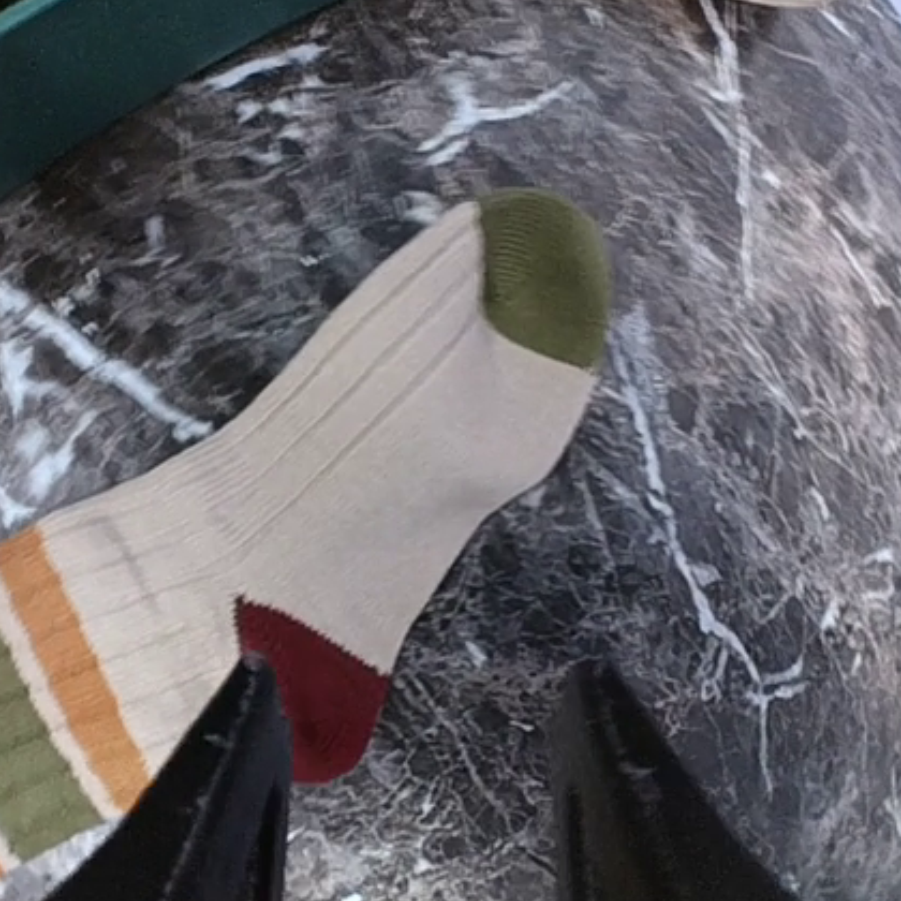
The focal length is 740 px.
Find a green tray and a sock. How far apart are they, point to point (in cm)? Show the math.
Green tray: pixel (104, 16), depth: about 12.9 cm
Sock: pixel (5, 702), depth: about 17.0 cm
Difference across the image: about 16.7 cm
Depth difference = 17.0 - 12.9 = 4.1 cm
Straight-line distance = sqrt(difference across the image^2 + depth difference^2) = sqrt(16.7^2 + 4.1^2) = 17.2 cm
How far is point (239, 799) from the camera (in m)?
0.065
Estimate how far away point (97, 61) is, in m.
0.146
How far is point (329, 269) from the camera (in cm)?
21.0
